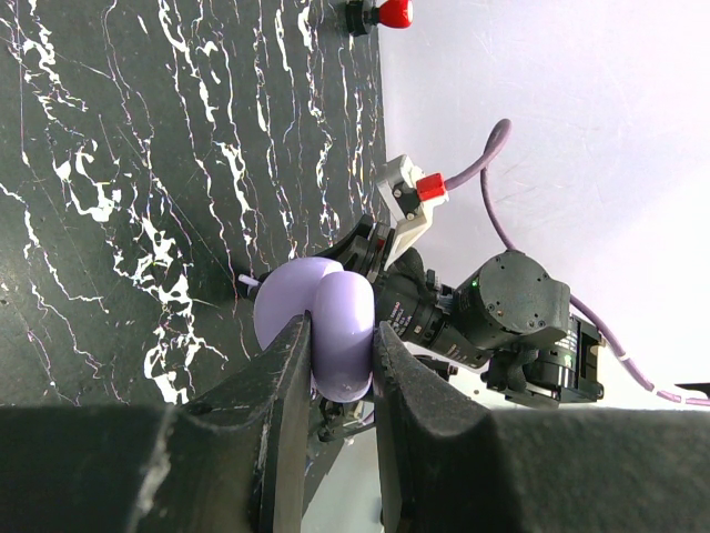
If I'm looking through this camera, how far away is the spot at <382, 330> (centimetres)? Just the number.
12.8
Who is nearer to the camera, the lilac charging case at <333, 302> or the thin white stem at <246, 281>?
lilac charging case
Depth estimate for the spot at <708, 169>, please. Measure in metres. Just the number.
0.589
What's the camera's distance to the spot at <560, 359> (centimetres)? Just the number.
33.8
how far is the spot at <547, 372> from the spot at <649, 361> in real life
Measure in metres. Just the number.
0.548
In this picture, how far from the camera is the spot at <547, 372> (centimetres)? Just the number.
33.5
